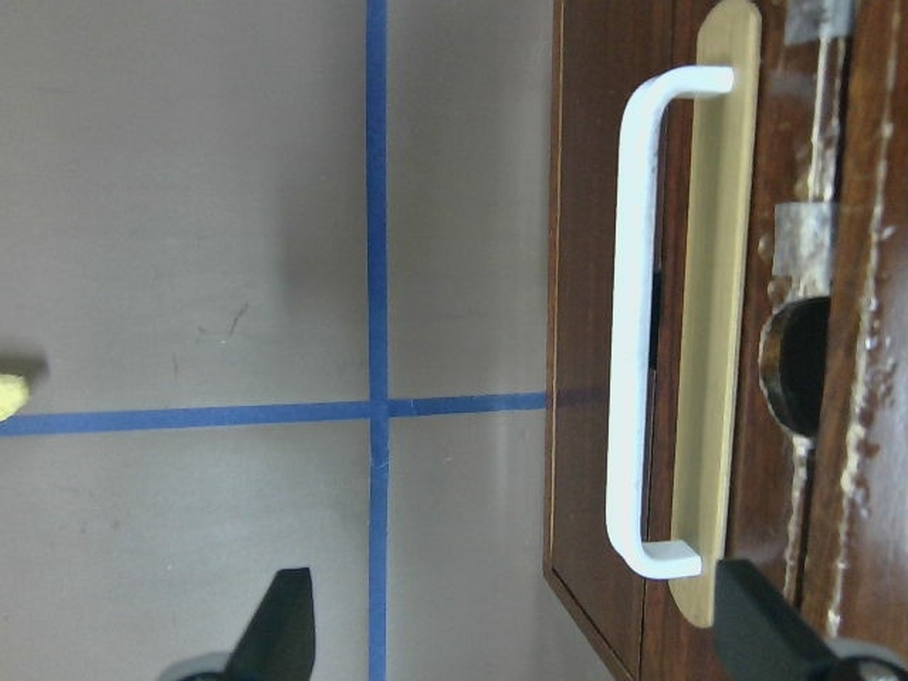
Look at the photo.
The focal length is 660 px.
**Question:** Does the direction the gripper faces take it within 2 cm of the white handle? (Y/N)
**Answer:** N.

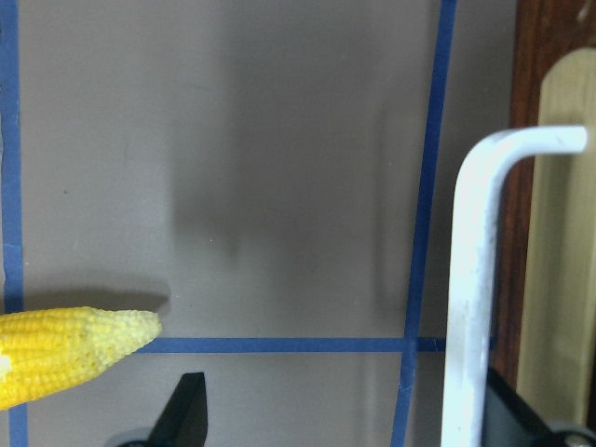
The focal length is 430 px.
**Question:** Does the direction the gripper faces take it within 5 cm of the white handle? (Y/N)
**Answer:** N.

